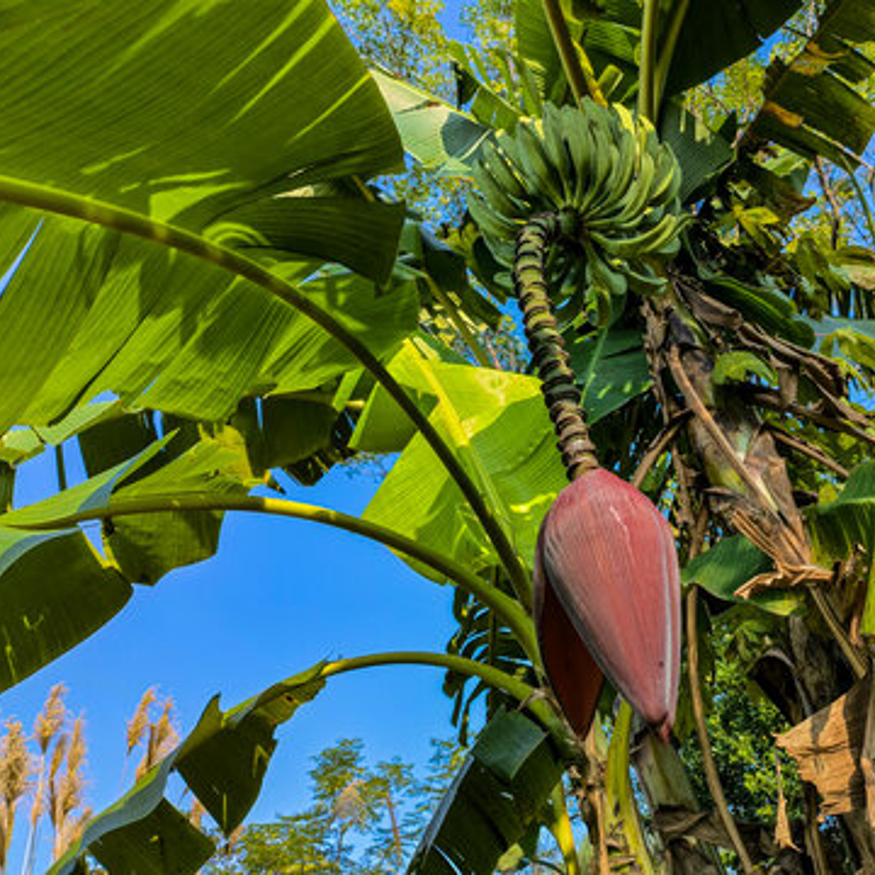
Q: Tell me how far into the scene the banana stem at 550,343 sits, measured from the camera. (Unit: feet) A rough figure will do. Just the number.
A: 4
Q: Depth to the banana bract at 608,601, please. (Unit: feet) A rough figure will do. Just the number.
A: 3
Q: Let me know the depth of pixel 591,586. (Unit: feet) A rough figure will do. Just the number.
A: 3
